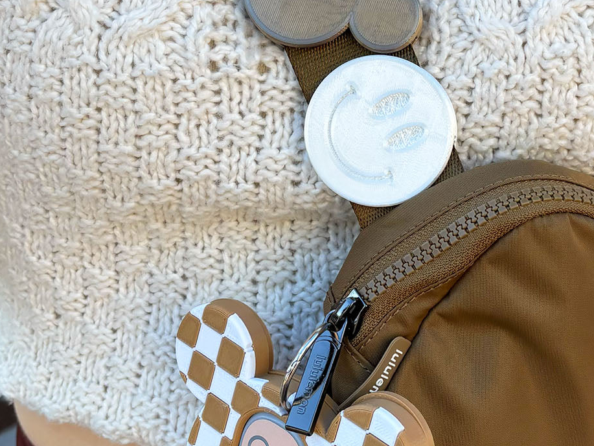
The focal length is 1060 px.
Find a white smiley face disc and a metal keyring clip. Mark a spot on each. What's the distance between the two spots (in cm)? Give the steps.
White smiley face disc: pixel (379, 130), depth ~ 34.3 cm
Metal keyring clip: pixel (298, 363), depth ~ 33.5 cm
Difference across the image ~ 7.8 cm
Depth difference = 34.3 - 33.5 = 0.8 cm
Straight-line distance = sqrt(difference across the image**2 + depth difference**2) = sqrt(7.8**2 + 0.8**2) = 7.8 cm
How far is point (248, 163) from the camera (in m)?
0.349
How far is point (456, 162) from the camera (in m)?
0.346
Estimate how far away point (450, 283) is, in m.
0.333
